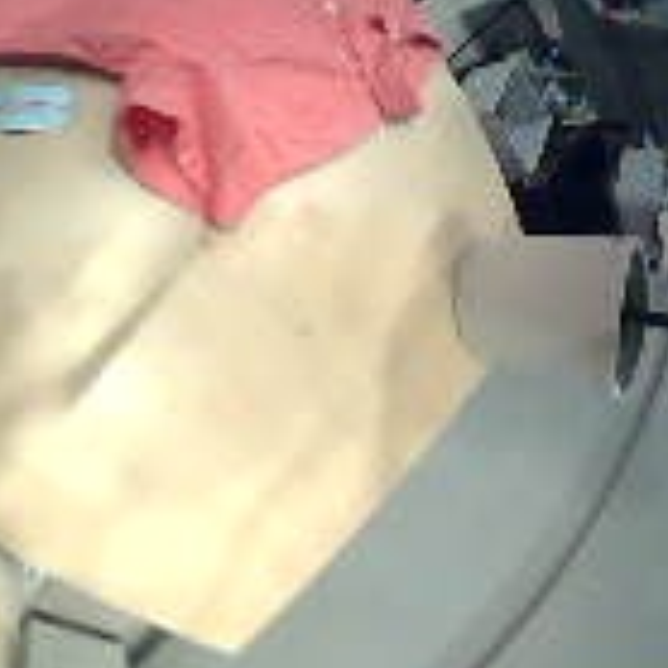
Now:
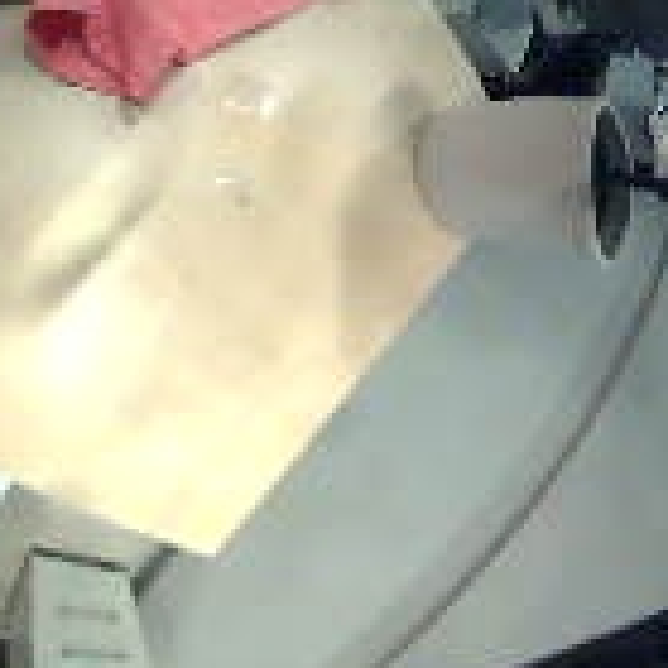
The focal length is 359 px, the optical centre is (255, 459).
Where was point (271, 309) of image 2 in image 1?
[317, 433]
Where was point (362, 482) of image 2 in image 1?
[372, 578]
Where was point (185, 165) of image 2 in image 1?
[256, 294]
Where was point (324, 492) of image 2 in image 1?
[332, 584]
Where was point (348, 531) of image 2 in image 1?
[355, 625]
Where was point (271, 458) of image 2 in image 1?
[300, 566]
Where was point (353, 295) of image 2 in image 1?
[389, 419]
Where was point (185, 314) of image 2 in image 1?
[240, 435]
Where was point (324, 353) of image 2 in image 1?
[357, 475]
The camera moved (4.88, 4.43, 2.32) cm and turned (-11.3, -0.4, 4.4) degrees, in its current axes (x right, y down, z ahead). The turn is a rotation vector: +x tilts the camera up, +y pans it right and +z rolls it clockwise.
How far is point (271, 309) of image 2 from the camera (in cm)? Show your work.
Same point in image 1: (317, 433)
Lens distortion: small
Corrected for the turn = (317, 433) rotated by (11.3, 0.4, -4.4) degrees = (317, 355)
Disparity in x = 317 - 271 = 46 px
Pixels from centre = 317 - 255 = 62 px
Depth = (focal length * move right - pixels from centre * move ahead) / disparity = (359 * 4.88 - 62 * 2.32) / 46 = (1751.92 - 143.84) / 46 = 1608.08 / 46 = 35.0 cm
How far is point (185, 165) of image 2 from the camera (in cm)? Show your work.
Same point in image 1: (256, 294)
Lens distortion: too large to triangulate
Estimated depth ~ 24.9 cm
